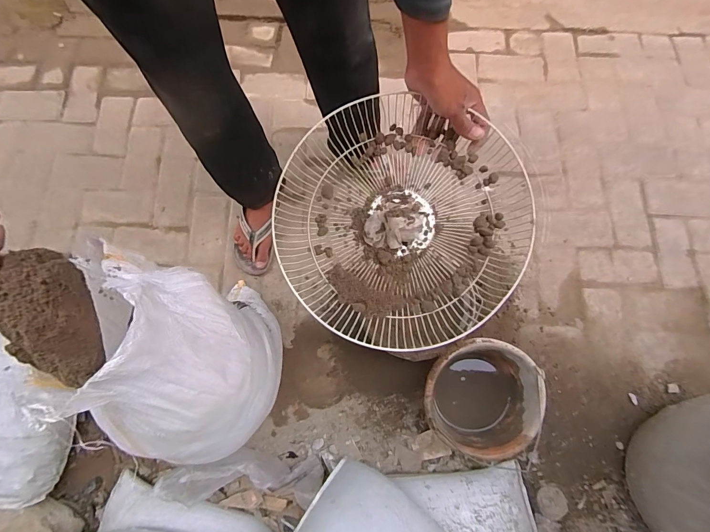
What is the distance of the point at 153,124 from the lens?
42.58 inches

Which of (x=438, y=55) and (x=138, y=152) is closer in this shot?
(x=438, y=55)

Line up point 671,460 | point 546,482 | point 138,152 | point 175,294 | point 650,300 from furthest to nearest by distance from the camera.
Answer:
point 138,152 → point 650,300 → point 546,482 → point 671,460 → point 175,294

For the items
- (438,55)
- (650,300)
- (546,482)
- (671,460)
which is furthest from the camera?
(650,300)

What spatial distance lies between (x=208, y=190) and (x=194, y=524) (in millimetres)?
800

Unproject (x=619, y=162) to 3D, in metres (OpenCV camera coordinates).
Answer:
(0.731, -0.287, 0.996)

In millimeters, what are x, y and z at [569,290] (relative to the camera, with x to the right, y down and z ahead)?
(544, 63, 912)

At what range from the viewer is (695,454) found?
591 millimetres

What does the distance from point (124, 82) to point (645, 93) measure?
154.9 cm

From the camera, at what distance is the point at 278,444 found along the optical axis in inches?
33.52

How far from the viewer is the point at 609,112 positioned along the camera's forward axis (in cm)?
104.5

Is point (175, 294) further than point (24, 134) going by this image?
No

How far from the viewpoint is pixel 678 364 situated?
85.2 centimetres

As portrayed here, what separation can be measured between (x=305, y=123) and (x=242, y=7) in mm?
534

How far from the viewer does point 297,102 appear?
1104mm

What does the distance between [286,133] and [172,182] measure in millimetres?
353

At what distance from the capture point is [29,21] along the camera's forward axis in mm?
1201

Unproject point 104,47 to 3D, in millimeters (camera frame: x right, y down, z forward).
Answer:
(-777, -678, 1159)

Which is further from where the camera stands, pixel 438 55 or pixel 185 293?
pixel 185 293

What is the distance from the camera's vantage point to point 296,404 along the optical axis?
888mm

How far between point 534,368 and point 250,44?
1.234 metres

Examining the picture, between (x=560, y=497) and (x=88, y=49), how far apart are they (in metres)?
1.784

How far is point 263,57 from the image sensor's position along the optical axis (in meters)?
1.162
